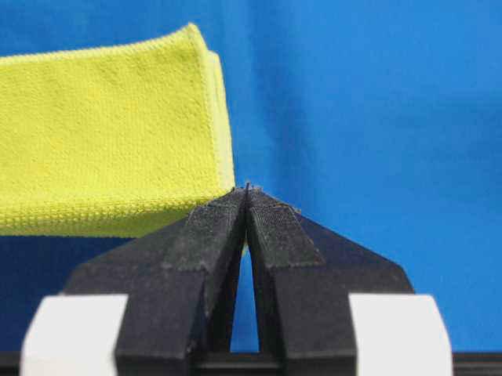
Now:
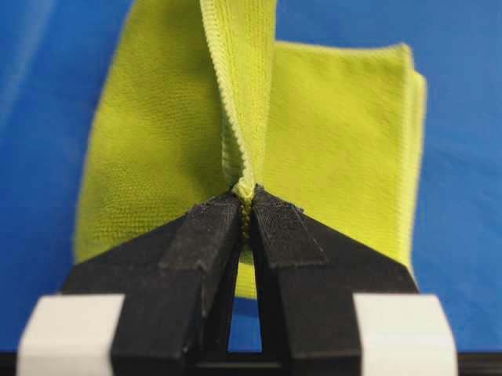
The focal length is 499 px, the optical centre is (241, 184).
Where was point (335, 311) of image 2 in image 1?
on the gripper
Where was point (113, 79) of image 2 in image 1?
out of view
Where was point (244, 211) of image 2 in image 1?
moved
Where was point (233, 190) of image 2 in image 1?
moved
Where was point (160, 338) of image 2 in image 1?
on the gripper
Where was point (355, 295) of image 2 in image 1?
on the gripper
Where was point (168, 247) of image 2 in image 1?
on the gripper
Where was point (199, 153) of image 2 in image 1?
out of view
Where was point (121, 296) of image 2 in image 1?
on the gripper
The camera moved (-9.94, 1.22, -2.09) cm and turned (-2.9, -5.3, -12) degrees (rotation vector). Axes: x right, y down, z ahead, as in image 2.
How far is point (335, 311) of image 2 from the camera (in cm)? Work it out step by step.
In image 1: it moves with the camera, so can't triangulate
Depth by eye ≈ 7.6 cm
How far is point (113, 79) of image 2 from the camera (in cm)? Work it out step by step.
In image 1: out of view, so can't triangulate
Depth by eye ≈ 19.3 cm
